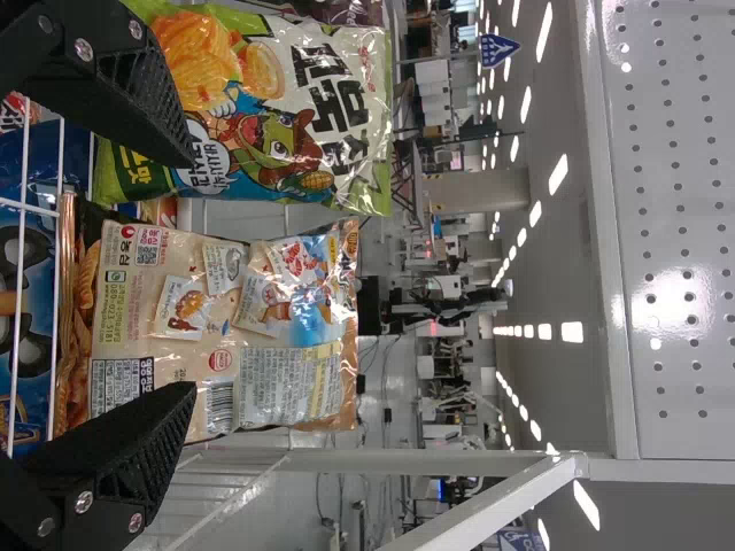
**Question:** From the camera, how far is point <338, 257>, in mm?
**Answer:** 347mm.

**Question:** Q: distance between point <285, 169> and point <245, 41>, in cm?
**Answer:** Somewhere around 10.0cm.

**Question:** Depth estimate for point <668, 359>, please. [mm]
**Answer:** It's roughly 281mm from the lens.

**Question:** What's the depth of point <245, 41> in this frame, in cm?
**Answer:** I'd estimate 33.8cm.

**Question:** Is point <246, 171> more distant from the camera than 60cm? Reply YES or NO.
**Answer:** NO.

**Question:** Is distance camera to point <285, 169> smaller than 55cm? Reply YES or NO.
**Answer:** YES.

